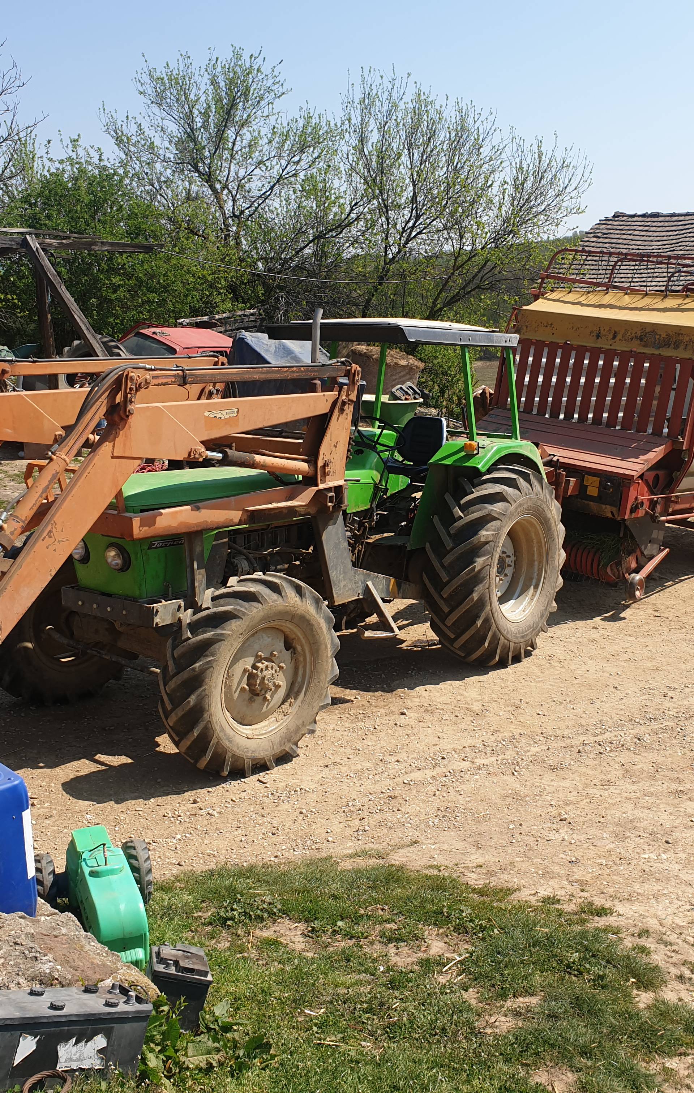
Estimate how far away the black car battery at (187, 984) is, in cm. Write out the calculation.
Edges: (166, 943), (192, 1030)
Real span ≈ 27.6 cm
Apparent span = √((192 - 166)² + (1030 - 943)²) = 91 px
Focal length ≈ 990 px
Depth = focal length × real span / apparent span = 990 × 27.6 / 91 = 300.3 cm
